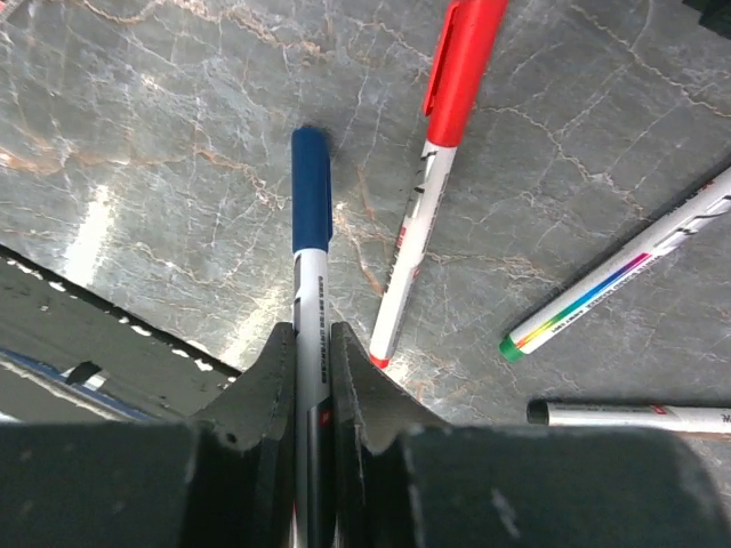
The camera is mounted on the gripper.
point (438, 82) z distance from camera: 15 centimeters
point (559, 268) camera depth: 19 centimeters
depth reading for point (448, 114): 15 centimeters
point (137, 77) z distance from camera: 15 centimeters
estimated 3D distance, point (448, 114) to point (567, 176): 5 centimeters
